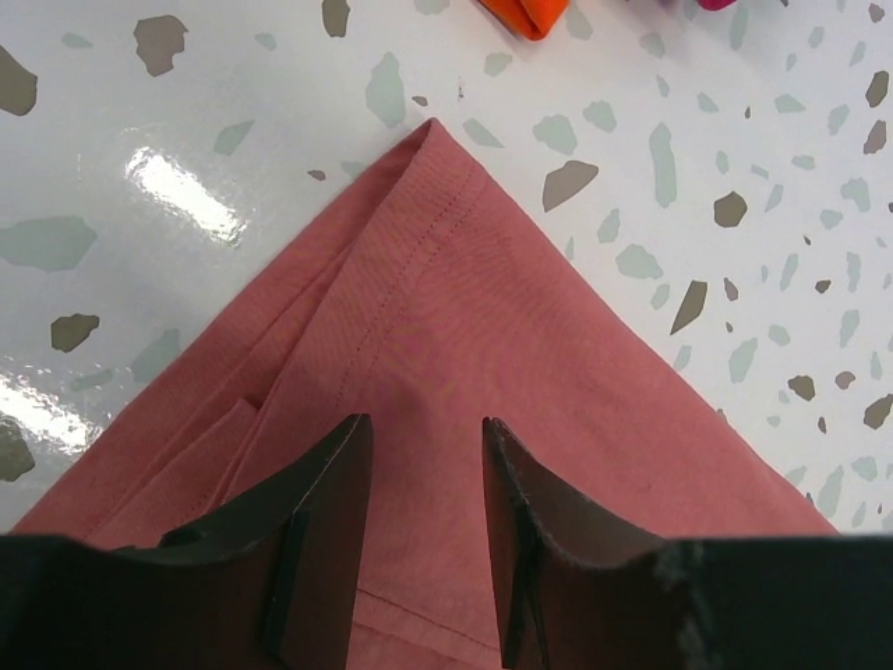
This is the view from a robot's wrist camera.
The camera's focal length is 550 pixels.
Measured from the camera, the cloth near <423, 310> is 16.7 centimeters away.
